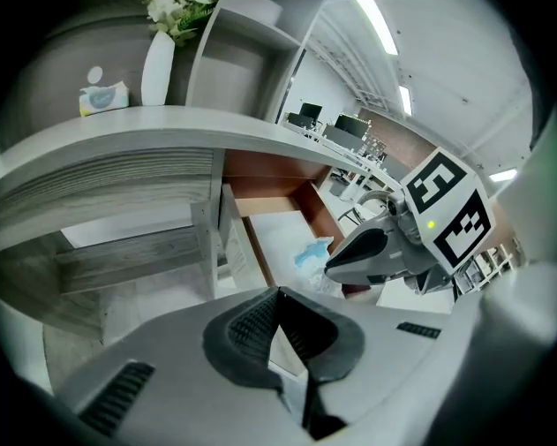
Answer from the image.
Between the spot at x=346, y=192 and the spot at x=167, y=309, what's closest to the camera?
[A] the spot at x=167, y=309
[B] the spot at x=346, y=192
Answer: [A] the spot at x=167, y=309
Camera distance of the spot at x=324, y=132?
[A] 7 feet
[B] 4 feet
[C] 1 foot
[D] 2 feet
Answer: [A] 7 feet
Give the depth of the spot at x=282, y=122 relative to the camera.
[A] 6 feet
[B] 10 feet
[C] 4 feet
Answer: [B] 10 feet
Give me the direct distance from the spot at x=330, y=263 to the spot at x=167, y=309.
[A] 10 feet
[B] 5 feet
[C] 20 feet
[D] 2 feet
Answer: [D] 2 feet
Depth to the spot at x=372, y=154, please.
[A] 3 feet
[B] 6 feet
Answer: [B] 6 feet
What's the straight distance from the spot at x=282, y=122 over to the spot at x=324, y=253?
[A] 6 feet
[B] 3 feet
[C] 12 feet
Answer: [C] 12 feet
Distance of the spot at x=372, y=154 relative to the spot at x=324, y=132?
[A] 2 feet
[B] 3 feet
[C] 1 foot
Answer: [B] 3 feet
